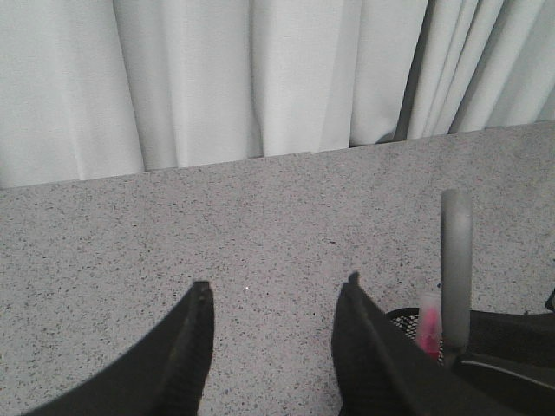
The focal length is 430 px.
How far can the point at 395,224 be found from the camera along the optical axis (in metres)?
0.488

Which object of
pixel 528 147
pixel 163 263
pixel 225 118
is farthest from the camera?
pixel 528 147

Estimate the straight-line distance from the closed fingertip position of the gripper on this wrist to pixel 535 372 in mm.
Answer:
150

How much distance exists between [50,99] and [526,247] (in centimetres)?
52.4

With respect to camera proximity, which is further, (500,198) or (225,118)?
(500,198)

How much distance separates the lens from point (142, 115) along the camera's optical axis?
0.483m

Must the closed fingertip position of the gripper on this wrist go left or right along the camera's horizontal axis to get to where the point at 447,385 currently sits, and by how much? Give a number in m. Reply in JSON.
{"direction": "right", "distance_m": 0.028}

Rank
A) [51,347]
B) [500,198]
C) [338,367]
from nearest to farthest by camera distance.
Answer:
1. [338,367]
2. [51,347]
3. [500,198]

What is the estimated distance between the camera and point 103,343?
1.109 ft

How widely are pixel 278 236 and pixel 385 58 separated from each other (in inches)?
11.49

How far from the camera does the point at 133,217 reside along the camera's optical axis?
17.59 inches

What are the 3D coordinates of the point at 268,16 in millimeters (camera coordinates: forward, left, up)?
(459, 10, 187)

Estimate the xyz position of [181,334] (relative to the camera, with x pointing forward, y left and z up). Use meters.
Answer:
(0.083, 0.019, -0.028)

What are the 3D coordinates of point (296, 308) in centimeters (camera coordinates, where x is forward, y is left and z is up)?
(38.5, -1.6, -10.5)

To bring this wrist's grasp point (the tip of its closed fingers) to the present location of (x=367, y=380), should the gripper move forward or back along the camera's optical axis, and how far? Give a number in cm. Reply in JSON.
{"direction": "back", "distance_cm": 3.2}

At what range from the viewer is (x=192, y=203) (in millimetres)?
475

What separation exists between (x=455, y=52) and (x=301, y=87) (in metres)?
0.245

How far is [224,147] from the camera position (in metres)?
0.529

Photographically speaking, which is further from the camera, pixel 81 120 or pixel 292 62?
pixel 292 62

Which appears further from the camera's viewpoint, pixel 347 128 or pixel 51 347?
pixel 347 128

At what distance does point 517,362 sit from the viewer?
21.5 cm

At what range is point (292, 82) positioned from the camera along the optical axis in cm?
50.5

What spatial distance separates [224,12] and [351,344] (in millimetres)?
398

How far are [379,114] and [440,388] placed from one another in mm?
600

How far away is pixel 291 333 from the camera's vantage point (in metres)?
0.365

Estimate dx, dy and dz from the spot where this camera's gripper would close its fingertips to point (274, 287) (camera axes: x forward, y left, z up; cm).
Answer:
(28.3, 0.3, -5.7)

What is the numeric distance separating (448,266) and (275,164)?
385 mm
